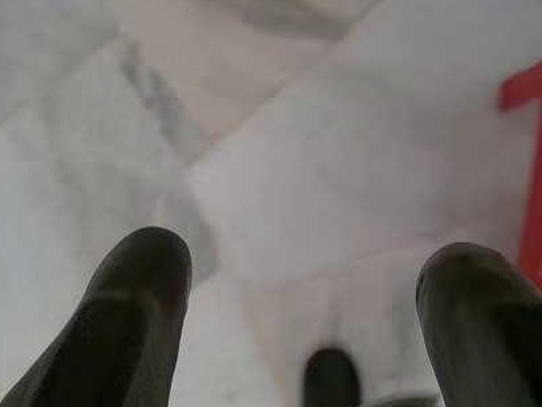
Estimate how far from the lens the surface at (284, 276) is. Measure in inches.
Answer: 25.6
Need depth of the surface at (84, 68) from the camera. Measure in inches.
Answer: 28.7
I want to know how far the surface at (15, 267) is from the camera. Measure in inches.
Answer: 26.3
